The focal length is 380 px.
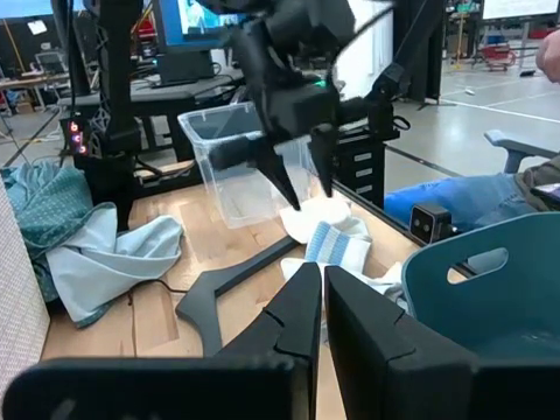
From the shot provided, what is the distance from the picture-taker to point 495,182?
786mm

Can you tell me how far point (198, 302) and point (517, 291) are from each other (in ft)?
1.089

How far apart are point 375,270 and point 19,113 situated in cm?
498.7

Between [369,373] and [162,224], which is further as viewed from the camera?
[162,224]

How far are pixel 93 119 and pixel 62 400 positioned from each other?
2.297 feet

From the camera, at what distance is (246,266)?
496mm

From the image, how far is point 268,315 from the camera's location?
0.072 meters

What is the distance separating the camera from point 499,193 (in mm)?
763

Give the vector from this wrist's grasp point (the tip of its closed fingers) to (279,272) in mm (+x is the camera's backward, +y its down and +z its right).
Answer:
(-384, 62, -13)

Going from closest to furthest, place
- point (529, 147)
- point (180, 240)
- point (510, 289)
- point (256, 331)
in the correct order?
point (256, 331)
point (510, 289)
point (180, 240)
point (529, 147)

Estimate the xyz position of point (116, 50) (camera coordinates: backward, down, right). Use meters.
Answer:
(-0.580, -0.244, -0.251)

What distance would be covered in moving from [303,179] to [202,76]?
0.710 m

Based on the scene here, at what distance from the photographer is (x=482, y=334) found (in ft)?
1.130

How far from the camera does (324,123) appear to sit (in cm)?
37.6

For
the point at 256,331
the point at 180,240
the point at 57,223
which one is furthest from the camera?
the point at 180,240

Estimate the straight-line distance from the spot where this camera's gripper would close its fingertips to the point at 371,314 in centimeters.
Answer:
3.6

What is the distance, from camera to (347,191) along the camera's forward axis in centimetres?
67.8

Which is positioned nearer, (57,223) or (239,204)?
(57,223)

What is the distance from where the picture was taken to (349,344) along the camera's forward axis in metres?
0.079

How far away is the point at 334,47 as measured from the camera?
35.4 cm

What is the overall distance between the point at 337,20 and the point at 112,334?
404 millimetres

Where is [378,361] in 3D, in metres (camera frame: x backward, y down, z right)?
(-0.061, 0.025, 0.016)

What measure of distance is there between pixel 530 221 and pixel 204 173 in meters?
0.437

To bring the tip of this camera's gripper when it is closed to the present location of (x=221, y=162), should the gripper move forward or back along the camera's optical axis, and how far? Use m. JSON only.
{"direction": "forward", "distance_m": 0.288}

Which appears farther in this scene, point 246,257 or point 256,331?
point 246,257

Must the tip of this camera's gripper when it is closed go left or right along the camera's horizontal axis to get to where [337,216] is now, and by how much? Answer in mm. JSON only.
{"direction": "right", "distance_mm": 77}

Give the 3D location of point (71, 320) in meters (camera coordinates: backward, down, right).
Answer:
(-0.426, 0.124, -0.235)
